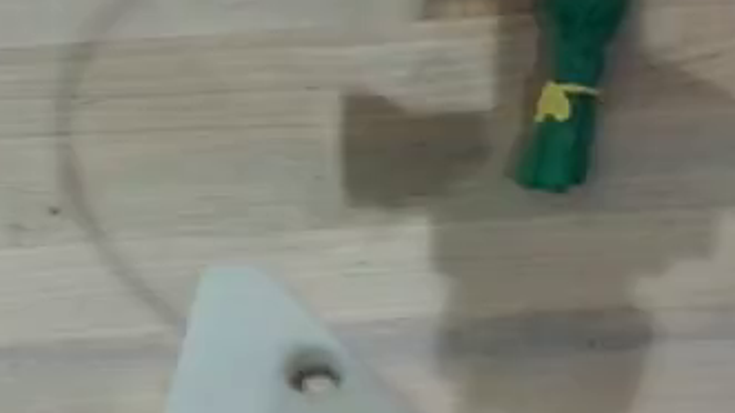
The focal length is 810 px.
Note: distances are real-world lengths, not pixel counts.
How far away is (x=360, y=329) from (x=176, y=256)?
93 millimetres

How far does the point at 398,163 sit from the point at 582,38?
99 millimetres

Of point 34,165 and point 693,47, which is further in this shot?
point 34,165

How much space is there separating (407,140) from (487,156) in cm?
3.7

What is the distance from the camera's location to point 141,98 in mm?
379

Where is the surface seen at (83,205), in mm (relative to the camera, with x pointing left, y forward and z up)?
(132, 386, 1)

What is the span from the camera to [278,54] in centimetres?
37.1

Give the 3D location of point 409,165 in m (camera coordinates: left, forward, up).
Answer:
(-0.020, 0.371, 0.019)

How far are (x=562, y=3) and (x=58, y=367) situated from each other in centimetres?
28.7

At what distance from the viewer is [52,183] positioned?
0.386 m

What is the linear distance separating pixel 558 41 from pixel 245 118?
14.6 centimetres

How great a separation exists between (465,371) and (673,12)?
0.191 metres

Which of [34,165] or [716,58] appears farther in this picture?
[34,165]

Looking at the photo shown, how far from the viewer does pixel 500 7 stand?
1.181 ft

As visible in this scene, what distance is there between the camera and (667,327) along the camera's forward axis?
1.212 feet

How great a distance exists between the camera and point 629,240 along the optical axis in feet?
1.202

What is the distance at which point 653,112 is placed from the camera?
359mm

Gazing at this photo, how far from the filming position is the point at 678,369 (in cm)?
37.1

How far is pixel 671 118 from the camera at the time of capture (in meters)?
0.358

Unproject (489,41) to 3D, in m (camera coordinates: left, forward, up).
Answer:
(-0.056, 0.362, 0.075)
